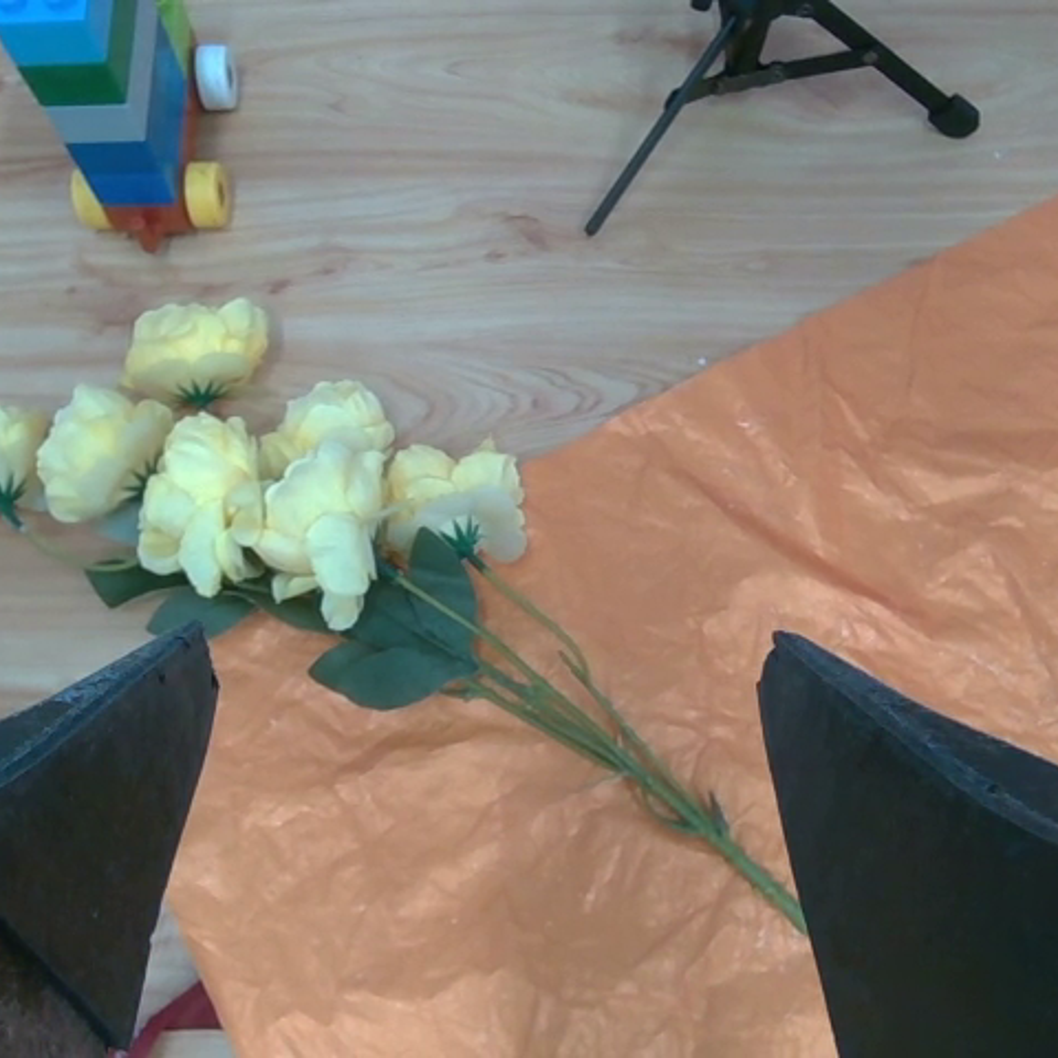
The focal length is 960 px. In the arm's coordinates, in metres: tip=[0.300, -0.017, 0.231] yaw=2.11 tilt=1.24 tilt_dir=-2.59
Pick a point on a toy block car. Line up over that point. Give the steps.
Toy block car: at (117, 67)
Spot straight below the gripper: (497, 783)
Error right in the image ≈ -0.137 m
Error up in the image ≈ 0.236 m
Image right, in the arm's axes = (cos(yaw), sin(yaw)) = (cos(2.11), sin(2.11)) = (-0.513, 0.858)
Image up, in the arm's axes = (-sin(yaw), cos(yaw)) = (-0.858, -0.513)
Move = error right × image right + error up × image up = -0.137 × (-0.513, 0.858) + 0.236 × (-0.858, -0.513) = (-0.132, -0.239) m
New position = tip + move = (0.300, -0.017) + (-0.132, -0.239) = (0.168, -0.256) m
Length of the move = √((-0.132)² + (-0.239)²) = 0.273 m
Lined up to begin with (within 0.02 m)? 0.273 ≥ 0.02, so no
